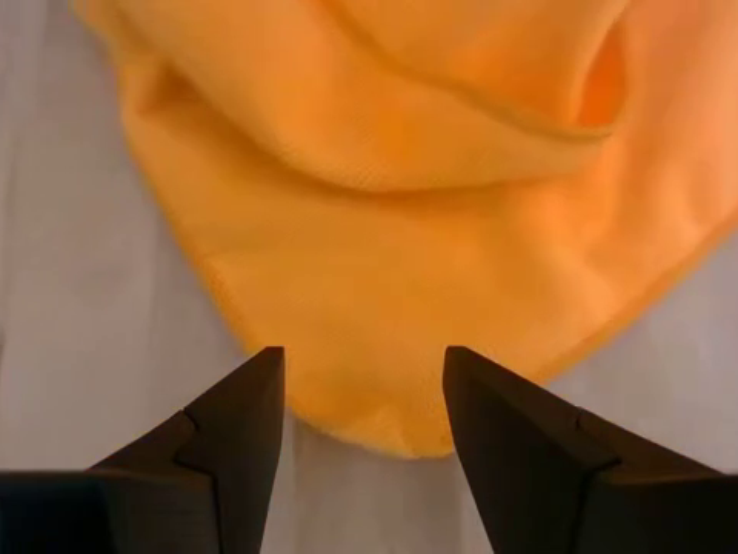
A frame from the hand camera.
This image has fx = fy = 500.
measured depth of the surface at 434,387: 0.154 m
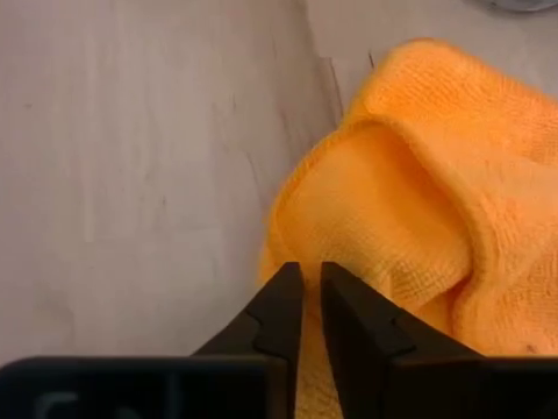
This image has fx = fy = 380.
measured depth of the surface at 513,325: 0.109 m
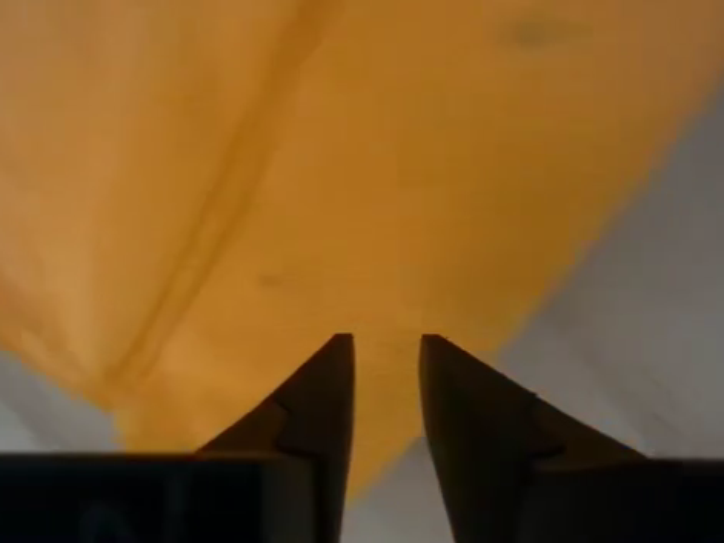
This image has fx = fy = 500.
measured depth of the surface at 68,299: 0.172 m
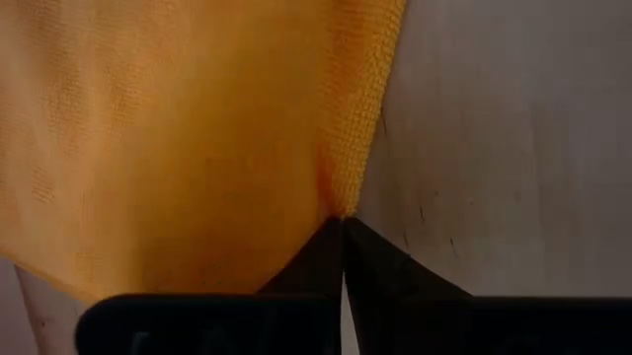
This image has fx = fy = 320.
measured depth of the surface at 557,294: 0.101 m
